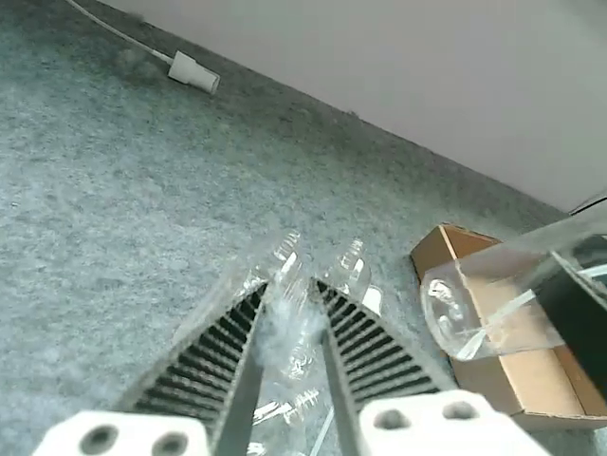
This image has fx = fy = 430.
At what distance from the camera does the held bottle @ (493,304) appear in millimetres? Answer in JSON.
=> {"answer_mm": 148}
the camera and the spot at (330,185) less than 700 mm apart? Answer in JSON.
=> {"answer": true}
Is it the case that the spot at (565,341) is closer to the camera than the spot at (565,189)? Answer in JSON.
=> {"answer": true}
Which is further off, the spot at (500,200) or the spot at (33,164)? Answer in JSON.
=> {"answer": "spot at (500,200)"}
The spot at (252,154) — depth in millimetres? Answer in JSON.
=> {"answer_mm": 372}
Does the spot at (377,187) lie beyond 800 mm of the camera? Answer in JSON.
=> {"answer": false}
